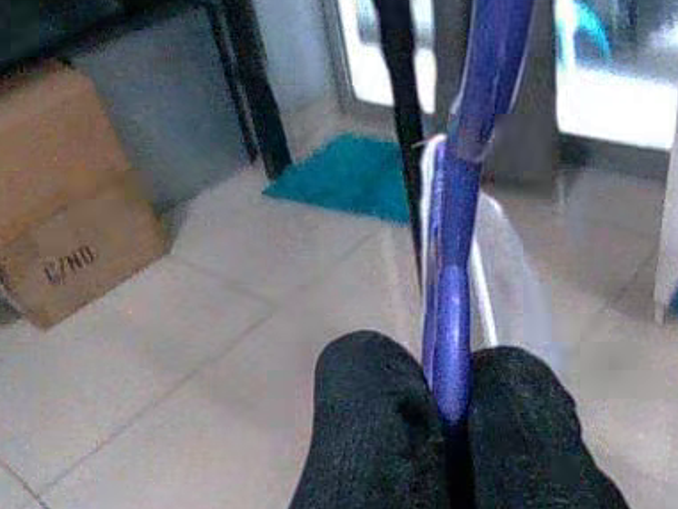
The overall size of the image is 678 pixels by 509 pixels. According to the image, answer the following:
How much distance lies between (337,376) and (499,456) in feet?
0.064

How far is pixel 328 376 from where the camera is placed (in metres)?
0.083

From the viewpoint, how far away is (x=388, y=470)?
66 millimetres

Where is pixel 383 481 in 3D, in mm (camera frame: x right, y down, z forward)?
(4, 21, 65)

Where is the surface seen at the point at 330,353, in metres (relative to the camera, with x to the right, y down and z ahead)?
(-0.001, 0.013, 0.094)

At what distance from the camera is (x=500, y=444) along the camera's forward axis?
7.0 centimetres

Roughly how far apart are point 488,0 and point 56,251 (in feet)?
4.613

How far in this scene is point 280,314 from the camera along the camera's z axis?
1295 mm

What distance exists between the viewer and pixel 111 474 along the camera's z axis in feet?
3.539

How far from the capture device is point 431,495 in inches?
2.59

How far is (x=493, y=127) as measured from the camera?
0.083 m

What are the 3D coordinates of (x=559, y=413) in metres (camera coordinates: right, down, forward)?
(0.024, 0.017, 0.074)

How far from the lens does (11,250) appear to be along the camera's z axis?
4.338 feet

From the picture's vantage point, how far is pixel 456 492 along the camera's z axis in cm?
7.1

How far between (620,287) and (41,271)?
3.426ft
